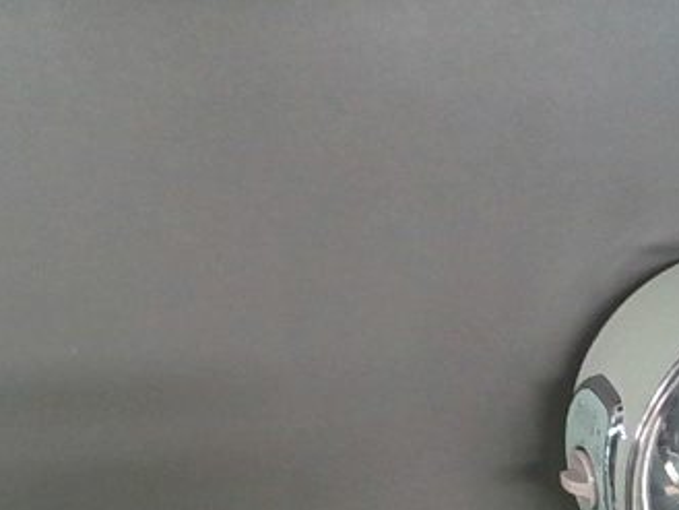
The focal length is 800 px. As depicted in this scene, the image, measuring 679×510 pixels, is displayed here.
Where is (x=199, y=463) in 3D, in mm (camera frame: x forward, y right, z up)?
(586, -105, -156)

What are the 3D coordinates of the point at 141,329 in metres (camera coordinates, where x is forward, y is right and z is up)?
(0.572, -0.143, -0.054)

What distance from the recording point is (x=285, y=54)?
547mm

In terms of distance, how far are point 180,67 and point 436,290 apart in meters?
0.23

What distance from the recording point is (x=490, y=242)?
0.56 m

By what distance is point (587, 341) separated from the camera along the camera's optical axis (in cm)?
57.6

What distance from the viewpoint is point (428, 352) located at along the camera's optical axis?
57.6cm

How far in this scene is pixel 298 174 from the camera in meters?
0.56

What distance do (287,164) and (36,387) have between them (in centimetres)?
24.6

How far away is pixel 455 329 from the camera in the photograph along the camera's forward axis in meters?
0.57

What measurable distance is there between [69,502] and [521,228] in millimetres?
392

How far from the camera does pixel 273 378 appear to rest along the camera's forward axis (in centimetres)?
57.7

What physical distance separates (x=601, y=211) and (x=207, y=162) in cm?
27.5

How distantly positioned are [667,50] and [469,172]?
15.3 cm

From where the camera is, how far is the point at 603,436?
19.08 inches

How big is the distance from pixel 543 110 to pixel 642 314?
152mm

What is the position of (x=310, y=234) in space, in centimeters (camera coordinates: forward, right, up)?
(56.3, -2.0, 1.4)

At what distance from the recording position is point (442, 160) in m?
0.56
